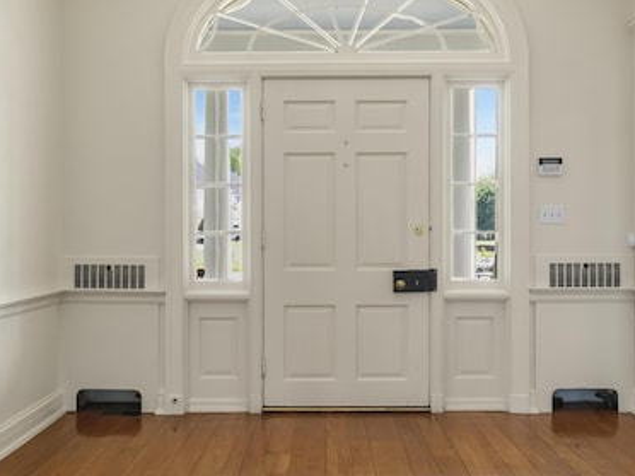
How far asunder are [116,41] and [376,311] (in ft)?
8.47

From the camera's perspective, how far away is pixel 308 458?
4018mm

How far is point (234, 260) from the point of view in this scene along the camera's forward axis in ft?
16.9

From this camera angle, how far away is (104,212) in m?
5.04

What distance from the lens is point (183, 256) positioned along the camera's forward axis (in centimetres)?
500

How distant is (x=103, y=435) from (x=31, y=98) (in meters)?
2.16

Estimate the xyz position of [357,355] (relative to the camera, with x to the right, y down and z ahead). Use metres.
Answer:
(0.28, 0.81, 4.99)

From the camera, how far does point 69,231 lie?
16.6ft

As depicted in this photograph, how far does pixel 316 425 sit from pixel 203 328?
105 centimetres

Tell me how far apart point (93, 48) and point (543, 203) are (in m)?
3.29

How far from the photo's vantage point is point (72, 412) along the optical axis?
5.08 metres

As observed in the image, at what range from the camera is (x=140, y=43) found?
4994mm

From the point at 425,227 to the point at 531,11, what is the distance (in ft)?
5.51

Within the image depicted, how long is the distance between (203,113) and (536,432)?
3.09 meters

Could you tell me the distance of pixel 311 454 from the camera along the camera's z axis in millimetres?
4076

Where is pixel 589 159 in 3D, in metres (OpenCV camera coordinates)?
(1.89, -0.54, 4.84)

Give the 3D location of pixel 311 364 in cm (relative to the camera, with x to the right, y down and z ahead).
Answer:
(-4, 87, 501)

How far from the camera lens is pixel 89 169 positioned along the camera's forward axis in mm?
5039
